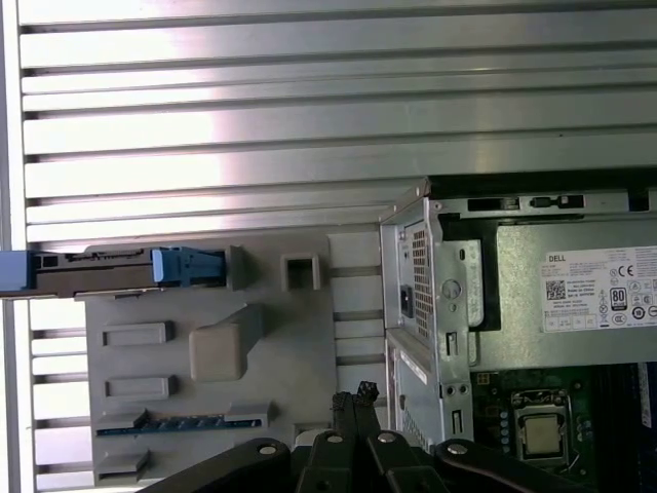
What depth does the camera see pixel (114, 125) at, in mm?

roughly 369 mm

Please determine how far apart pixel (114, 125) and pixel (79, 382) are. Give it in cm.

roughly 23.4 cm

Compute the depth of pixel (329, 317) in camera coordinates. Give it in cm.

roughly 36.3 cm

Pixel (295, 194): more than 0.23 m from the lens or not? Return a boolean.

true

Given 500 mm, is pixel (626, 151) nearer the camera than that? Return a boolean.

true

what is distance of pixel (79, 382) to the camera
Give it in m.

roughly 0.360 m

